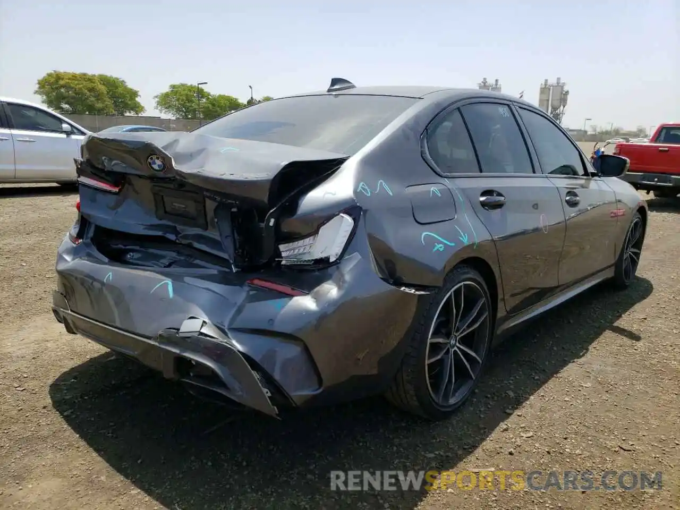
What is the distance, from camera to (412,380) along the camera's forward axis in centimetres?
229

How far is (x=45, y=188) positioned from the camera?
968cm

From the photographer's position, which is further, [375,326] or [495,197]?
[495,197]

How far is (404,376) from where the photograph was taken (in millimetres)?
2285

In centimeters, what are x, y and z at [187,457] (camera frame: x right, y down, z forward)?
(-63, 85, 218)

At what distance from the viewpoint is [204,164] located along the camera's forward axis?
2.02 meters

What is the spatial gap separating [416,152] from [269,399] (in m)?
1.28

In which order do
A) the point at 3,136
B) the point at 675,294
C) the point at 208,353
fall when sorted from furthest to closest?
the point at 3,136 → the point at 675,294 → the point at 208,353

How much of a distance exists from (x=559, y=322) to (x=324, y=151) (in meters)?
2.66

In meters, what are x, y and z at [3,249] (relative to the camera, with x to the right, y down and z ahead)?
(-3.30, -0.05, 5.15)

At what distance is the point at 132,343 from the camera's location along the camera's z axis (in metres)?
2.06

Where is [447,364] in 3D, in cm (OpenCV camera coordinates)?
(52, 53, 255)

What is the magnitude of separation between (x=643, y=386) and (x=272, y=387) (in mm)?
2347

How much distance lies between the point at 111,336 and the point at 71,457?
53 centimetres

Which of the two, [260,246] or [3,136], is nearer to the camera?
[260,246]

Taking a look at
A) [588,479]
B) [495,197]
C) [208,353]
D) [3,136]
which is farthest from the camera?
[3,136]

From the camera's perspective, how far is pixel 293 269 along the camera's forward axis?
1942 mm

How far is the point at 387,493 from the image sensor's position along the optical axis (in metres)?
2.05

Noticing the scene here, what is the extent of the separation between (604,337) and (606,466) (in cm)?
163

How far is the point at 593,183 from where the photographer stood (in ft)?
12.9

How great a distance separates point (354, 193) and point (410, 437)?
1186mm

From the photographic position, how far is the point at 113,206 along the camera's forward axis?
2.38m

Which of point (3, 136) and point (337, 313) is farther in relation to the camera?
point (3, 136)
